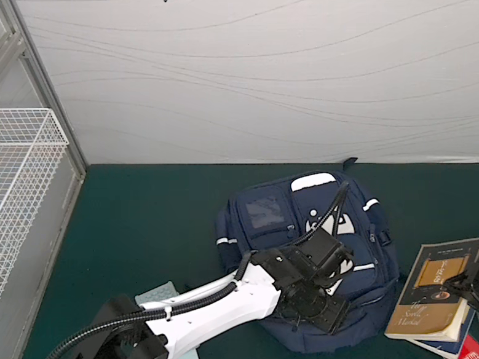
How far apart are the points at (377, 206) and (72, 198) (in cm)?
81.2
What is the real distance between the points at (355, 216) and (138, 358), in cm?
71.9
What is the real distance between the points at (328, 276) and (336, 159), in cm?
60.2
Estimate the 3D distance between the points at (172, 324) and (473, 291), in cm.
45.8
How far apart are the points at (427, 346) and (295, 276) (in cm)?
44.8
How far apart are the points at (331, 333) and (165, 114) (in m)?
0.70
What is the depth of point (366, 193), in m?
1.10
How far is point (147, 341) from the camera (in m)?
0.48
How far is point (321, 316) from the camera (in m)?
0.75
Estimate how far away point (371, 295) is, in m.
0.91
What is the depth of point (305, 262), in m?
0.67
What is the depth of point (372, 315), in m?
0.91
